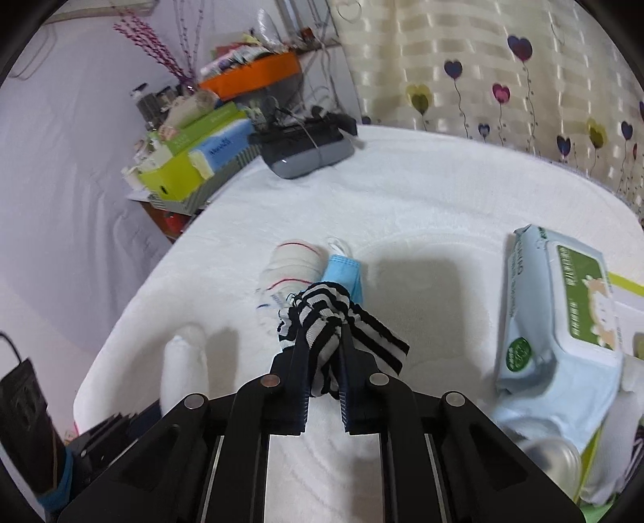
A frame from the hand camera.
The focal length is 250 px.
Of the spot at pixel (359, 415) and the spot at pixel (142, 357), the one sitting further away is the spot at pixel (142, 357).
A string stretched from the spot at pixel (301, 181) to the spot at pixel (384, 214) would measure 0.15 m.
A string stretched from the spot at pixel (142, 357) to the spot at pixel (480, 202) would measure 0.44 m.
